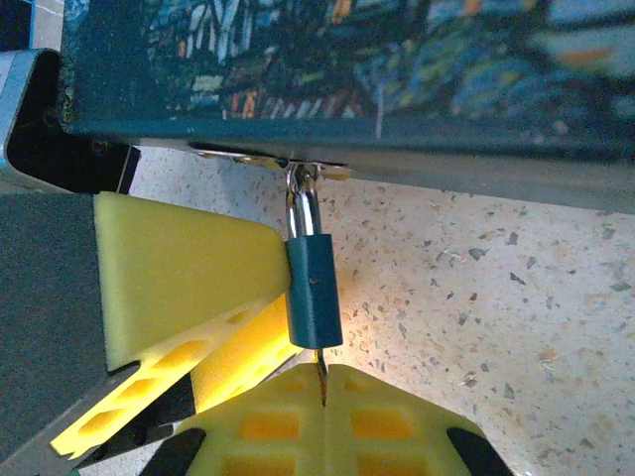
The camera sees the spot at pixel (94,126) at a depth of 9.9 cm.
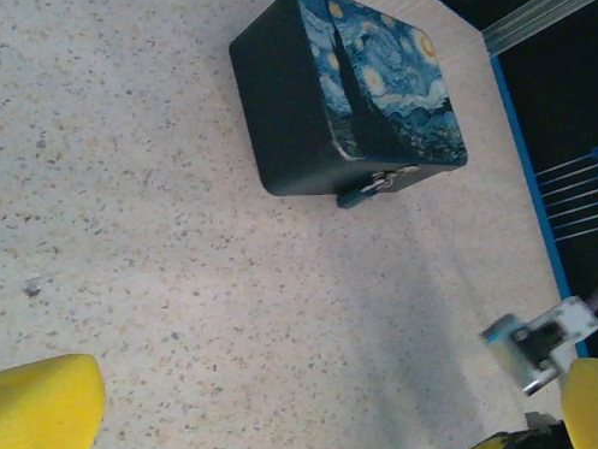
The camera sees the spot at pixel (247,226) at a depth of 30.9 cm.
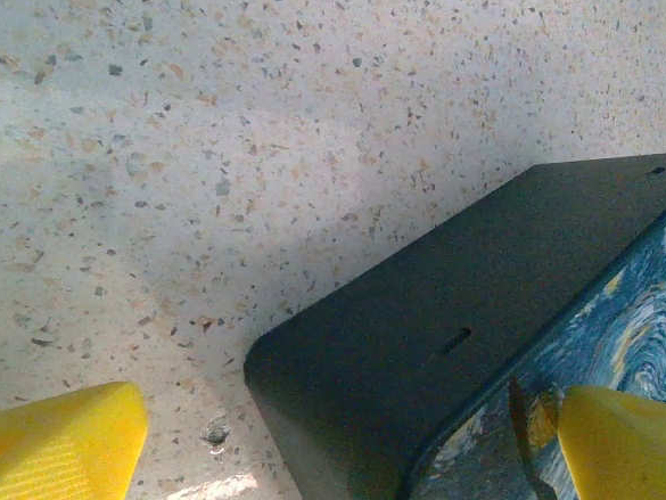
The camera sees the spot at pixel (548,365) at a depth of 8.8 cm.
